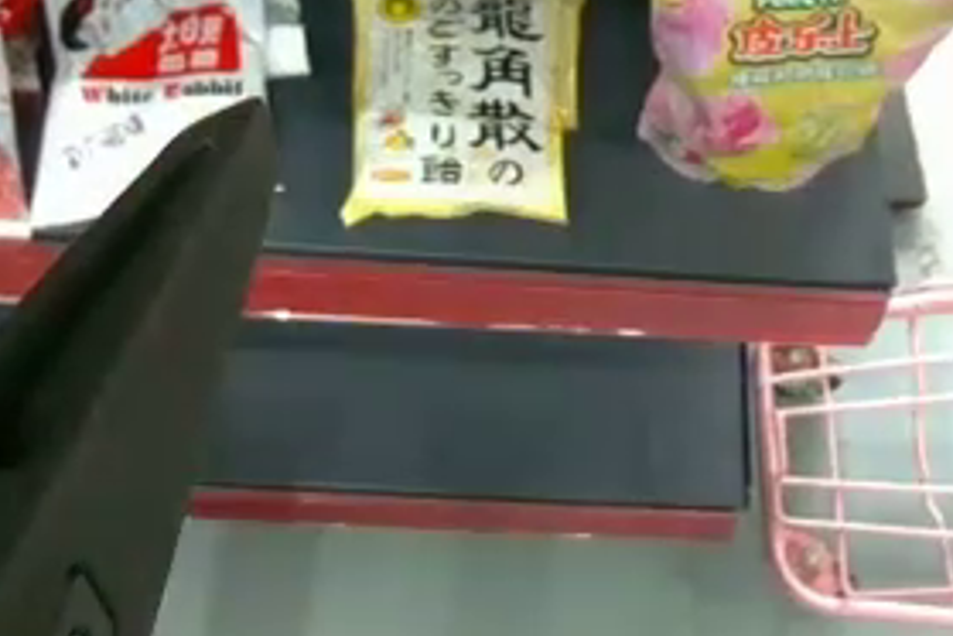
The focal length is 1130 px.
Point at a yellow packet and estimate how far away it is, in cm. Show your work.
Location: (462, 5)
Edge pixels: (358, 82), (556, 90)
Span in pixels = sqrt((556 - 358)^2 + (90 - 82)^2) = 198 px
Actual span ≈ 11.9 cm
Depth = focal length * actual span / span in pixels = 1130 * 11.9 / 198 = 67.9 cm
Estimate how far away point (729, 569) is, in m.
1.089
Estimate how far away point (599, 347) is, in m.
1.048
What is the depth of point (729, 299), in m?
0.690
